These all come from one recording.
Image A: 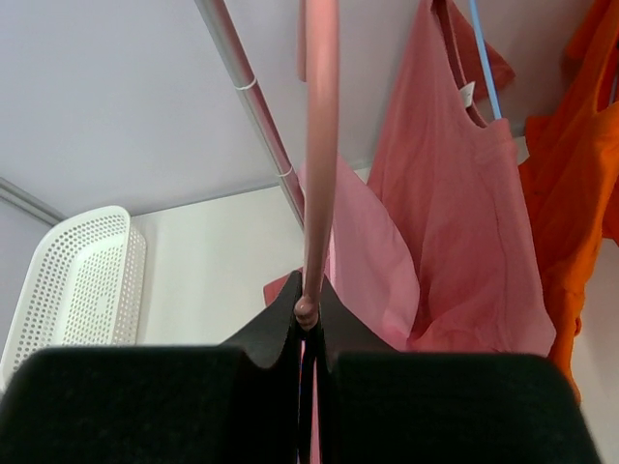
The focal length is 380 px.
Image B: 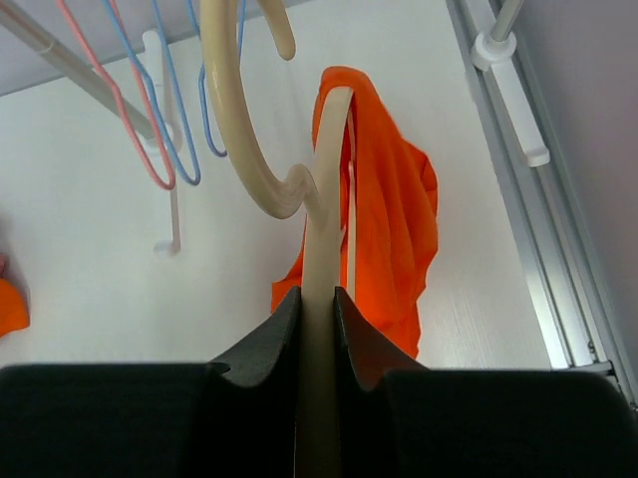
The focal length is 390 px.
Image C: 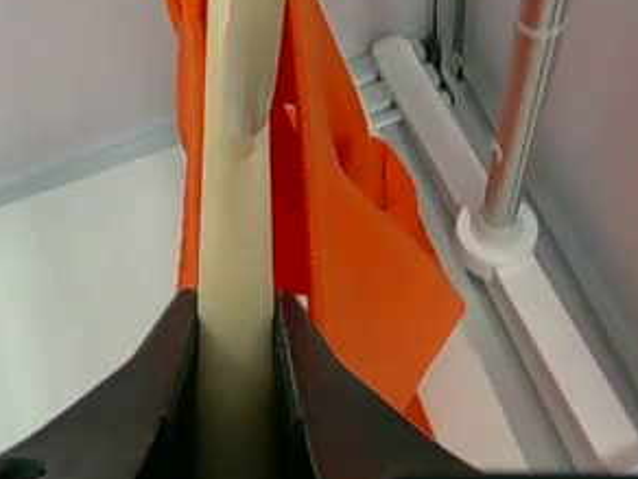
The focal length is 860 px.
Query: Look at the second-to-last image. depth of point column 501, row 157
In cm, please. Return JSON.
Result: {"estimate_cm": 55.1}
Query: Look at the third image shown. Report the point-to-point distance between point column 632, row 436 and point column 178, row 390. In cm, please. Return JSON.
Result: {"estimate_cm": 50.3}
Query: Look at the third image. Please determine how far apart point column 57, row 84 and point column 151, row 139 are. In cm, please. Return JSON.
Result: {"estimate_cm": 10.0}
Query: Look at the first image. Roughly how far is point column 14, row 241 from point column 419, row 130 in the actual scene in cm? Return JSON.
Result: {"estimate_cm": 83.2}
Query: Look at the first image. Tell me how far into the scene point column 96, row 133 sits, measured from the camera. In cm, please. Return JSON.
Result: {"estimate_cm": 65.1}
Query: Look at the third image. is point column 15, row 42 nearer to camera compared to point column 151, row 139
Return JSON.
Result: {"estimate": true}
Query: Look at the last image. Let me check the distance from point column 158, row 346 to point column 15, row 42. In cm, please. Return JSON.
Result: {"estimate_cm": 50.8}
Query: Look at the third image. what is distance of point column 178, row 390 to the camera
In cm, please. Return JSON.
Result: {"estimate_cm": 10.0}
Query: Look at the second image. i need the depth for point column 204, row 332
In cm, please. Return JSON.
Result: {"estimate_cm": 57.5}
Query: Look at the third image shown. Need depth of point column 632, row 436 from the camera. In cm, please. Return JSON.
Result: {"estimate_cm": 54.7}
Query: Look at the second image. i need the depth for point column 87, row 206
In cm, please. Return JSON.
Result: {"estimate_cm": 63.6}
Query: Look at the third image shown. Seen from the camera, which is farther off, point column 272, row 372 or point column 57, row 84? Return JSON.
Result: {"estimate": "point column 57, row 84"}
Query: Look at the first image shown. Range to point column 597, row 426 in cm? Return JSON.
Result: {"estimate_cm": 44.6}
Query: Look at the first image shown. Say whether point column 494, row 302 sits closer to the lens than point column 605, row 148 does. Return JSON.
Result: {"estimate": false}
